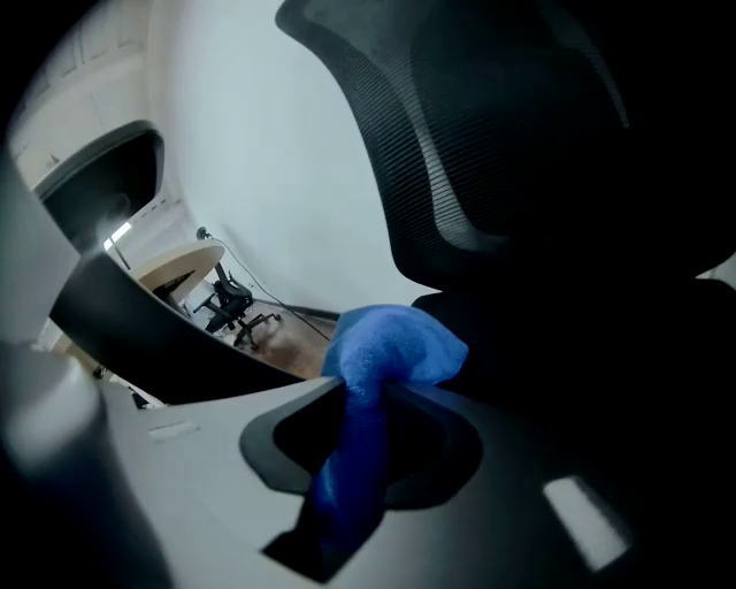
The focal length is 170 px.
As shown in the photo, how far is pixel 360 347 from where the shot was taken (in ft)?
0.320

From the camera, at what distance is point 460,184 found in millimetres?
111

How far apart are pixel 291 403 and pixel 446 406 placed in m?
0.063

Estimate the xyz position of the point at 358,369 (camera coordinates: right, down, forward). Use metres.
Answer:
(-0.006, 0.045, 0.093)

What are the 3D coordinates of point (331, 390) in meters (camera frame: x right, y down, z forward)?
(-0.018, 0.050, 0.079)

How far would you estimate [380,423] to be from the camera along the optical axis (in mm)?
88

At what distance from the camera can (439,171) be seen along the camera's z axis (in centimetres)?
11.2

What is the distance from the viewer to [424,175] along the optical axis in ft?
0.388

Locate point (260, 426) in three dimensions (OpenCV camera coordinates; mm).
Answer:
(-35, 44, 43)

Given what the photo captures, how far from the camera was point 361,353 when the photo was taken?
0.315 feet

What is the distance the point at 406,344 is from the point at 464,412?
0.051m

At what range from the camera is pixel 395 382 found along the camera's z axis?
9.1 cm

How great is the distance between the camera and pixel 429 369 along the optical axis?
0.337 feet

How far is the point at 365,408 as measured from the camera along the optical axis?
8.8cm
